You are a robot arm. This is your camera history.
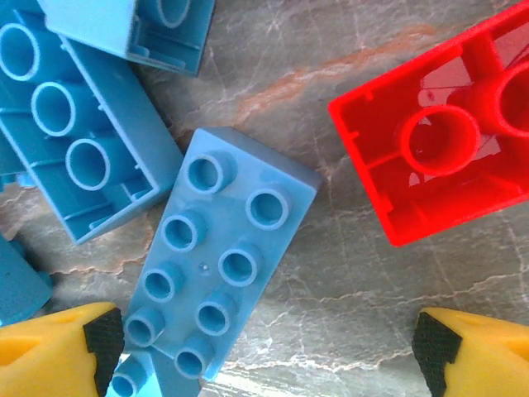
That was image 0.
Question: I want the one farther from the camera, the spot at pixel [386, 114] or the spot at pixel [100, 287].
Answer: The spot at pixel [100, 287].

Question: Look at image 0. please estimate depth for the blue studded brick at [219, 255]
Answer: About 3.2 inches.

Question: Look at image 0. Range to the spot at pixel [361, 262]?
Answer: About 3.6 inches.

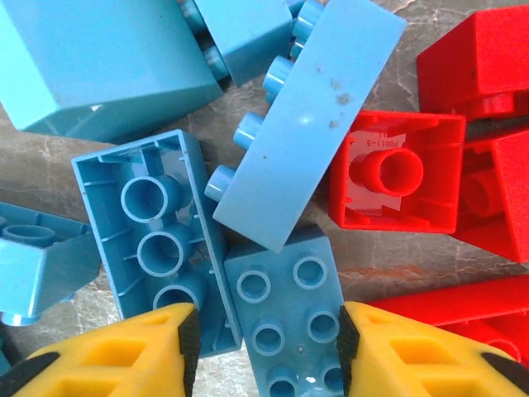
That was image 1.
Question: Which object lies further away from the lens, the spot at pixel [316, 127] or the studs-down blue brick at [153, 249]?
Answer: The studs-down blue brick at [153, 249].

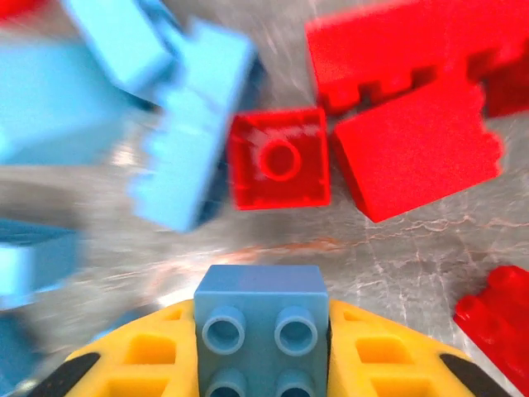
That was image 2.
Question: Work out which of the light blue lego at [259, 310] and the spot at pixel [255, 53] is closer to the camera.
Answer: The light blue lego at [259, 310].

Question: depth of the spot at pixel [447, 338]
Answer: About 5.1 inches.

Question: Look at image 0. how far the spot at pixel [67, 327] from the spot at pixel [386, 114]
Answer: About 3.6 inches.

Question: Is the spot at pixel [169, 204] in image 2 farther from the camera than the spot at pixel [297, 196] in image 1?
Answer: Yep.

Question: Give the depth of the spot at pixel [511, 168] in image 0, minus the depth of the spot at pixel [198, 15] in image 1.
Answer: -0.8 inches.

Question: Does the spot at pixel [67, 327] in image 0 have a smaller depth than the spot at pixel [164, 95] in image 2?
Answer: Yep.

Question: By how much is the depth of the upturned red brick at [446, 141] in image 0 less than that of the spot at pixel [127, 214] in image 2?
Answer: 2.5 inches.

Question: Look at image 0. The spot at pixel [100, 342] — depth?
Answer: About 3.2 inches.

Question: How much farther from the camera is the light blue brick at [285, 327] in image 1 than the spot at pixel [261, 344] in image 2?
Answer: 0.8 inches.

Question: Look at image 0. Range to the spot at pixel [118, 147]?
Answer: About 3.3 inches.

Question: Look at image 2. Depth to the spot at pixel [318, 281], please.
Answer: About 3.2 inches.

